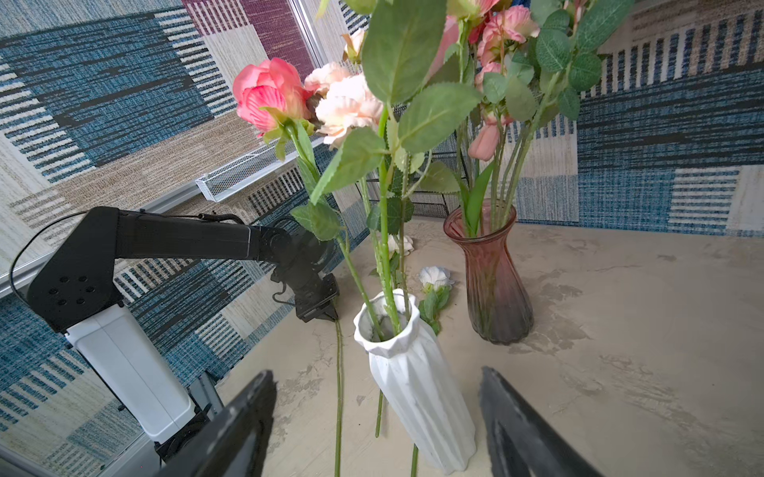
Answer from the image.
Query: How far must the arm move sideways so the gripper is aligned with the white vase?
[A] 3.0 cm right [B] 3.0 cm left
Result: [A]
